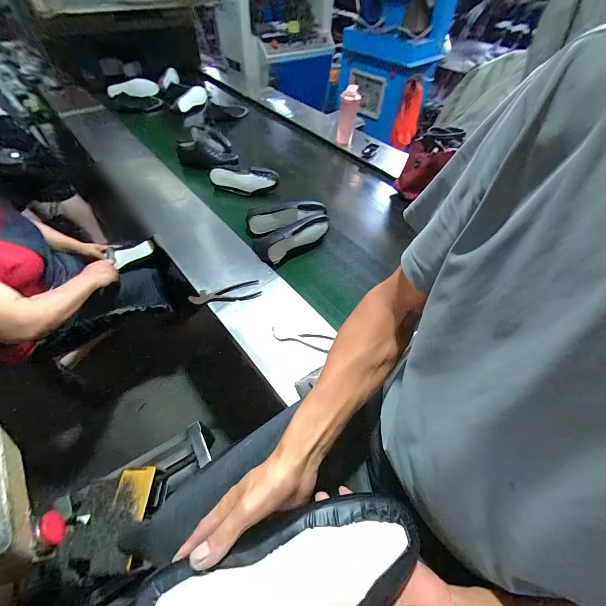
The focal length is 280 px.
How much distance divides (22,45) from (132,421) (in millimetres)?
2229

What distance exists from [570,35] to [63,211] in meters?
2.508

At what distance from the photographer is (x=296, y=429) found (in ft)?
1.099

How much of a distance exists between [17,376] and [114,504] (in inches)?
25.20

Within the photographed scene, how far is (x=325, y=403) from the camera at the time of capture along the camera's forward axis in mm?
348

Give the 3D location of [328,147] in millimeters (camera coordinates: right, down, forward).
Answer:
(118, -745, 1332)

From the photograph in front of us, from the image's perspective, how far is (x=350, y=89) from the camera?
4.295ft

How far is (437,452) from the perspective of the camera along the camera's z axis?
0.292 metres

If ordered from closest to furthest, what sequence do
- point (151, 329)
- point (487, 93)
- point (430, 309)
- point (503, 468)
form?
point (503, 468), point (430, 309), point (151, 329), point (487, 93)

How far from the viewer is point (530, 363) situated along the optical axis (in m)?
0.206

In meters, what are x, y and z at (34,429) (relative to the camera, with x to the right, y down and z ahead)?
(-1.005, 0.473, 1.033)

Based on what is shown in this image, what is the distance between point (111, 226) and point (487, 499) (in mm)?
2041

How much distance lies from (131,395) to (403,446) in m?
1.273

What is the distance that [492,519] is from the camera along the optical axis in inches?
10.10

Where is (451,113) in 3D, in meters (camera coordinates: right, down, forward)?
(0.831, -1.063, 1.569)

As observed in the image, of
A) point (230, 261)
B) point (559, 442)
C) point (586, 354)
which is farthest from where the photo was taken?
point (230, 261)

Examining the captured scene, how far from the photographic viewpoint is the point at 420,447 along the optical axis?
12.41 inches

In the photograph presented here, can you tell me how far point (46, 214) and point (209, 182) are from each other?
3.749ft

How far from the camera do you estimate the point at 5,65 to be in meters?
1.534

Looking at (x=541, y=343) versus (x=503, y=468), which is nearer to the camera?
(x=541, y=343)

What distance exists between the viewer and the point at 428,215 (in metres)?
0.349

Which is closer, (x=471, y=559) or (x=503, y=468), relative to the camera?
(x=503, y=468)

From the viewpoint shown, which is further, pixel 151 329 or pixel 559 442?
pixel 151 329
